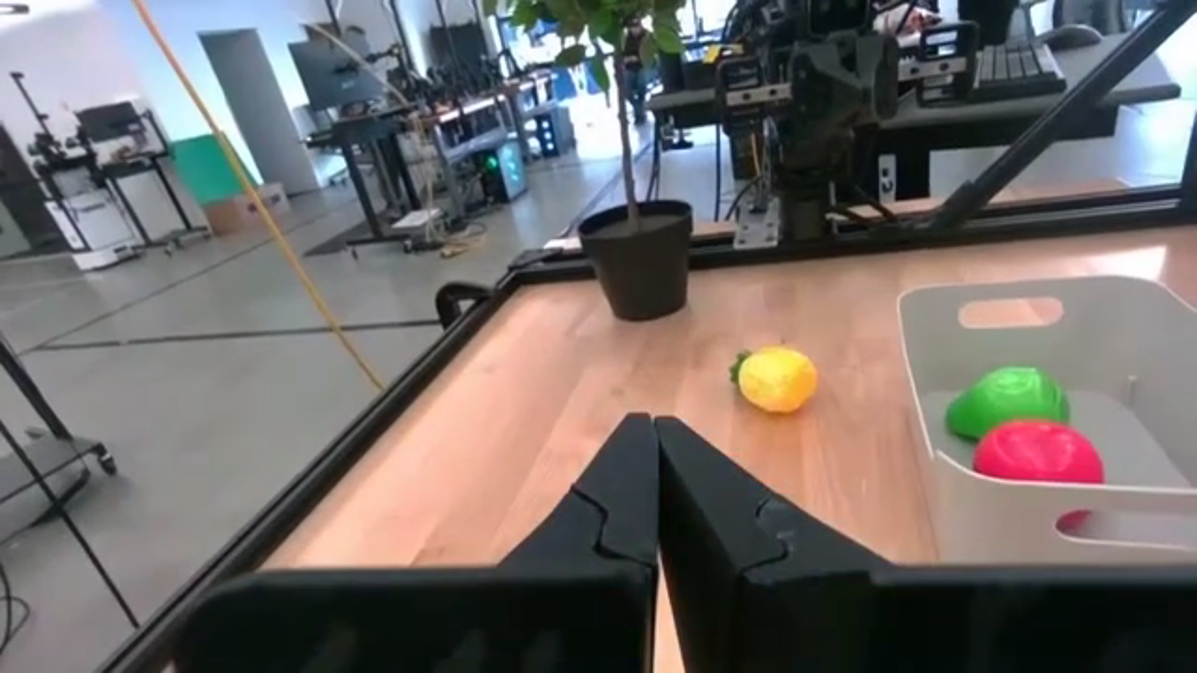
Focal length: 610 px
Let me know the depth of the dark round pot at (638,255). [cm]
58.5 centimeters
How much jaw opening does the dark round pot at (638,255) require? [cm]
9.4 centimeters
